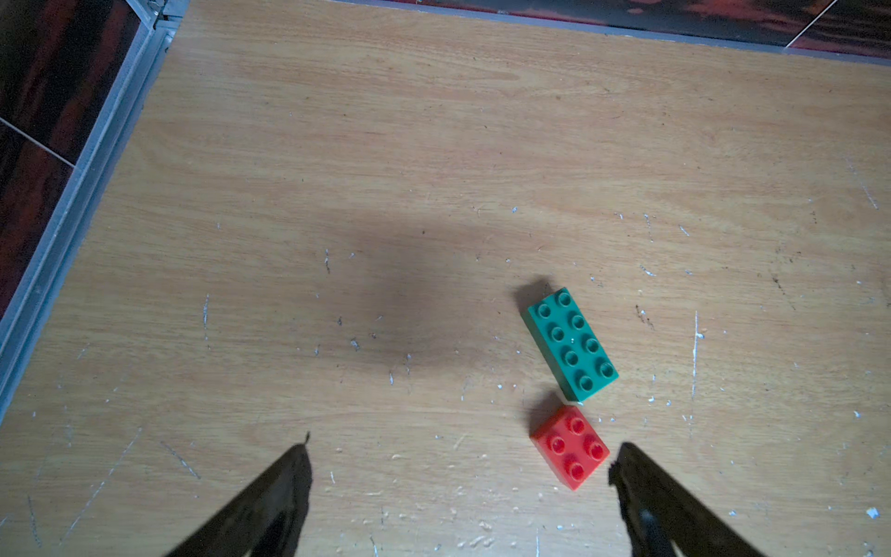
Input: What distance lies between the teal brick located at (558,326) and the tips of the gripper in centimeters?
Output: Around 13.4 centimetres, I'd say.
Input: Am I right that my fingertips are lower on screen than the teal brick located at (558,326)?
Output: Yes.
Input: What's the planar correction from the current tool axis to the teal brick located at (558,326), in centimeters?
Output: It's 7.0 centimetres to the right and 3.1 centimetres down in the gripper's frame.
